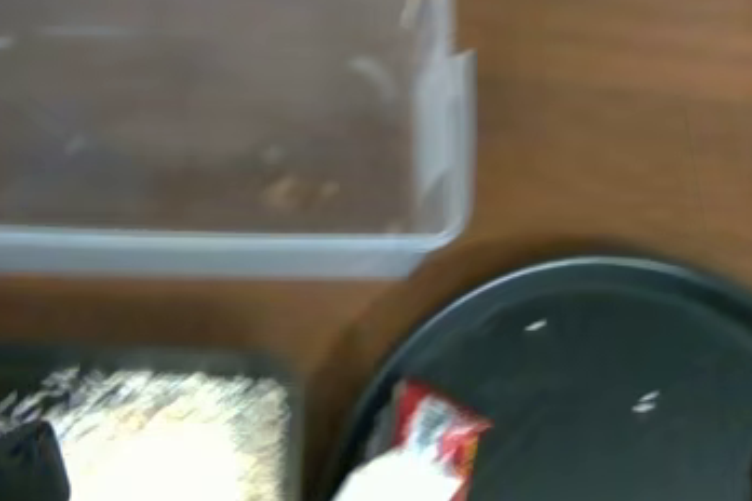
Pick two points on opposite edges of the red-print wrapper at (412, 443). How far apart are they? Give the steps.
Physical span ≈ 5.6 cm
Endpoints: (379, 427), (469, 472)
Span in pixels = √((469 - 379)² + (472 - 427)²) = 101 px
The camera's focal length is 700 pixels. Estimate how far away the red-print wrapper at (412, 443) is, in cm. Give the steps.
Depth = focal length · physical span / span in pixels = 700 · 5.6 / 101 = 38.8 cm
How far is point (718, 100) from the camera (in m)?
0.52
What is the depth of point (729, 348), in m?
0.44
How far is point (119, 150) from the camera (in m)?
0.43
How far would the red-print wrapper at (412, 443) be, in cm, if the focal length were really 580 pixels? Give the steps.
Depth = focal length · physical span / span in pixels = 580 · 5.6 / 101 = 32.2 cm
